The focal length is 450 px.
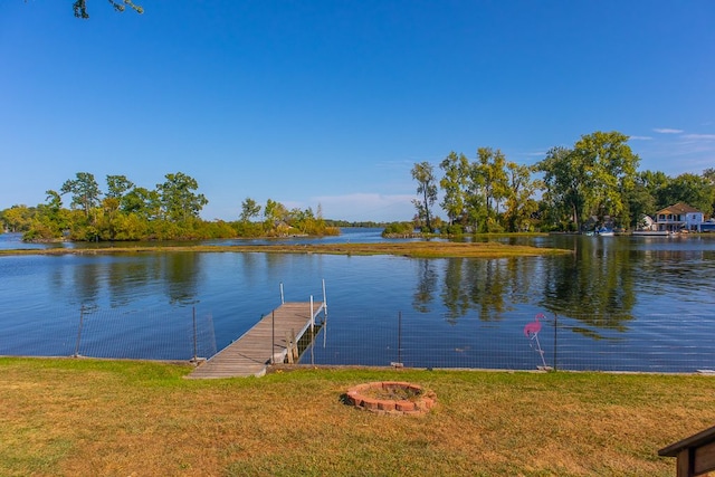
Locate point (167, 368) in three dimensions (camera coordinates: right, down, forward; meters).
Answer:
(-6.02, 4.09, 14.08)

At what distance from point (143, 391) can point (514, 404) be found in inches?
347

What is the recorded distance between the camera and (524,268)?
43531mm

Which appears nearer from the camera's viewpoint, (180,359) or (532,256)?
(180,359)

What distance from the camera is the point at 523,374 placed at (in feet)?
40.0

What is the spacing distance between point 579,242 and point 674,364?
66.3 meters

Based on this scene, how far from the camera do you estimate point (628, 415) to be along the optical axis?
875 cm

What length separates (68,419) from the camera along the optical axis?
886cm

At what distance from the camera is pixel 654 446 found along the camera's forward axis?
7.34 m

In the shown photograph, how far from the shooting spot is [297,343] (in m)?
20.4

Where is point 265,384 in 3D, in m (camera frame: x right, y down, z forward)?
(-2.42, 3.84, 11.70)

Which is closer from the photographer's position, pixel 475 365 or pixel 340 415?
pixel 340 415

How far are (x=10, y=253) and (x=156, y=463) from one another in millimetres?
81864

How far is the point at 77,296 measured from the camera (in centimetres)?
3284

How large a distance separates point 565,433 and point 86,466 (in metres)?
7.91

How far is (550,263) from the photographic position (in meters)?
47.4

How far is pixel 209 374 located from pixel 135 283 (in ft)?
94.2

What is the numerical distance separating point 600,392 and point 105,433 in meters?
10.5

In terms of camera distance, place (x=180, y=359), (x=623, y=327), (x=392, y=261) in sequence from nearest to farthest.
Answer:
1. (x=180, y=359)
2. (x=623, y=327)
3. (x=392, y=261)

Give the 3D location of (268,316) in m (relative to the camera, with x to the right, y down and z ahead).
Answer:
(-4.63, 4.08, 23.23)

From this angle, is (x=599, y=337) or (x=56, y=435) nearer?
(x=56, y=435)

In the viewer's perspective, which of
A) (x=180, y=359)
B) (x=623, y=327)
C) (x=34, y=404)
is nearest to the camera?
(x=34, y=404)

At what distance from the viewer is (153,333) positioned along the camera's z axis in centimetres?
2175
